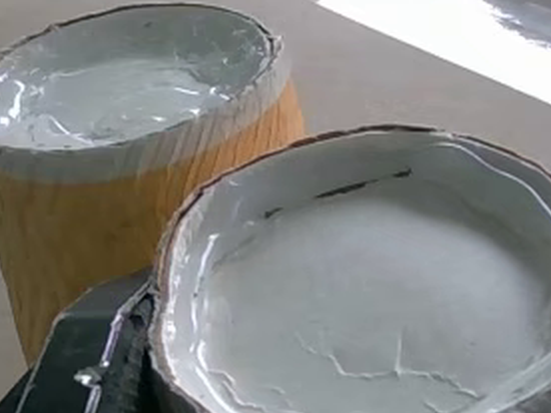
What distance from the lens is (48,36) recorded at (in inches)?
5.46

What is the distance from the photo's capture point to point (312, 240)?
97mm

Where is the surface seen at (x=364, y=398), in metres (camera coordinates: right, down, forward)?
(0.008, 0.018, 0.074)

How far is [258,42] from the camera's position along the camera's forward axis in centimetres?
13.1

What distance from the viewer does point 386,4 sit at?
0.334 metres

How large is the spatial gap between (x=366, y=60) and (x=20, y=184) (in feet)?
0.657

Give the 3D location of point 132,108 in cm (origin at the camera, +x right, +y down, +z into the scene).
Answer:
(-2.2, -1.5, 12.1)

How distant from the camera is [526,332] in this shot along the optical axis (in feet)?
0.254

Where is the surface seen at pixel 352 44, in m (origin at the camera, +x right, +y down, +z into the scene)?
(0.030, -0.063, 0.307)

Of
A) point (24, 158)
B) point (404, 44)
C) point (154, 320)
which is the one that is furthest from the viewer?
point (404, 44)

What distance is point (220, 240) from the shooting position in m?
0.098

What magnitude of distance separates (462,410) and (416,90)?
21.5 centimetres

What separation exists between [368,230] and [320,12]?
0.254 m

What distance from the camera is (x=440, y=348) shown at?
7.8 cm

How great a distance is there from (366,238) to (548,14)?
0.248m

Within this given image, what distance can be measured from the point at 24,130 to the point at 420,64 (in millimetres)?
196

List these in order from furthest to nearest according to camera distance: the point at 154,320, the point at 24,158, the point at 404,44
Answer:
the point at 404,44 → the point at 24,158 → the point at 154,320

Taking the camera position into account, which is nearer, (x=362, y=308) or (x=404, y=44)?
(x=362, y=308)

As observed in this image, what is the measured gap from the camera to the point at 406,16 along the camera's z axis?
1.055ft

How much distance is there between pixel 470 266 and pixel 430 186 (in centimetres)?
1.5

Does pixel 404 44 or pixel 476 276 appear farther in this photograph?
pixel 404 44

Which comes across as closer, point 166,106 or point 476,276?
point 476,276

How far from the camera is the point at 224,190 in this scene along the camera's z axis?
0.101 m
